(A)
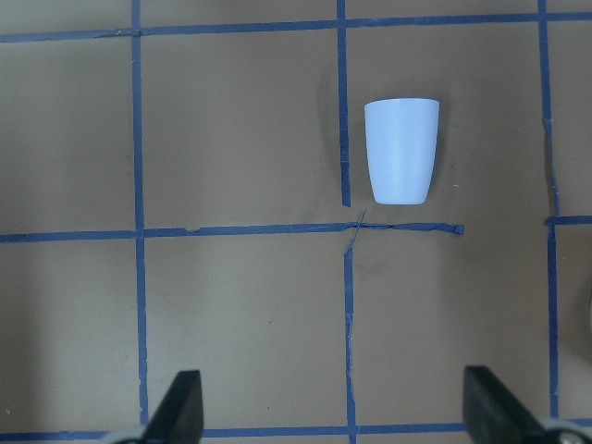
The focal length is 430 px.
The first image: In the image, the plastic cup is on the right.
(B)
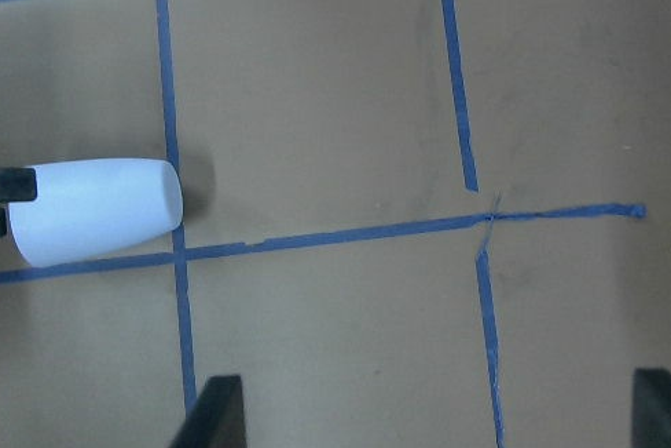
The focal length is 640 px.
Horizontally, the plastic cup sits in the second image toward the left.
